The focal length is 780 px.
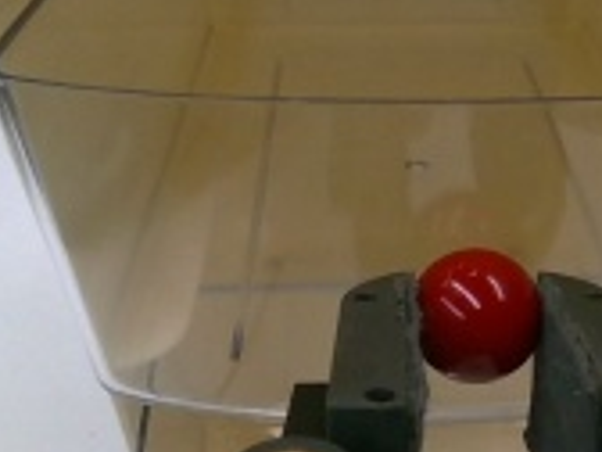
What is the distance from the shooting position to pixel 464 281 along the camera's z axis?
0.316 feet

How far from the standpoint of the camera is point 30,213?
36.9cm

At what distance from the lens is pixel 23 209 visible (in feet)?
1.219

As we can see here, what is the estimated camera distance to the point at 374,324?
0.088 meters

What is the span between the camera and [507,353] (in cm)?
9.5

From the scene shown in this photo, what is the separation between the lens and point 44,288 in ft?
1.070
